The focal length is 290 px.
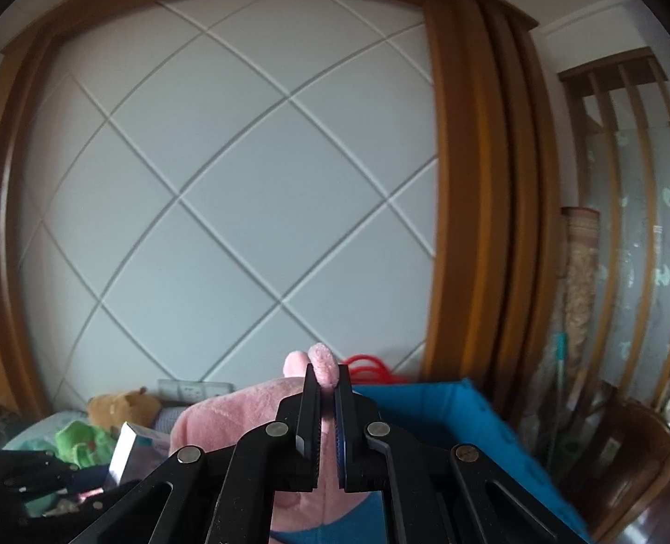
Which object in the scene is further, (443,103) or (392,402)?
(443,103)

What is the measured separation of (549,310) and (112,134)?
158.2 cm

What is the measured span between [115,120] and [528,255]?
1.37 metres

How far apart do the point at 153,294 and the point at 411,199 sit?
81.4cm

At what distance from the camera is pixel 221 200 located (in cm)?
72.7

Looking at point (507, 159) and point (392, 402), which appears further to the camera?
point (507, 159)

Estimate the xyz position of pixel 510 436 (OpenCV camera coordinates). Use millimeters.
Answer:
(324, 287, 384)

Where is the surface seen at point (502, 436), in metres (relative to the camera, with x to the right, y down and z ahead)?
(0.318, 0.296, 0.402)

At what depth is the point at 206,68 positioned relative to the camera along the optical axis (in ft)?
2.14

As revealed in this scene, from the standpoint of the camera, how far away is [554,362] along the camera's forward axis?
2.726ft

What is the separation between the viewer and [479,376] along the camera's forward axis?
780mm

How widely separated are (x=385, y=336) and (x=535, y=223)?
61.2cm

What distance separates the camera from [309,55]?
27.71 inches

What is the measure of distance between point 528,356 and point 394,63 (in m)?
1.09

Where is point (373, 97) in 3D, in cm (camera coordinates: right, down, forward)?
(11.9, -53.7, 75.8)

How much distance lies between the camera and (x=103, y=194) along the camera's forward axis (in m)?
0.65

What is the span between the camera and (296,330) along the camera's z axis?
0.81m

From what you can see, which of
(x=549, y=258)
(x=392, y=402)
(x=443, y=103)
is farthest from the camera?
(x=549, y=258)

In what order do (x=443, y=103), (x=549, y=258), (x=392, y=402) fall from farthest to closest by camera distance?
(x=549, y=258)
(x=443, y=103)
(x=392, y=402)

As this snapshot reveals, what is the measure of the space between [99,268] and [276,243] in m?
0.58

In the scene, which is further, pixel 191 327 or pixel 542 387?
pixel 542 387

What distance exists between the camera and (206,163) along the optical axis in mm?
704

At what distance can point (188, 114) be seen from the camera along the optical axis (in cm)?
66.9
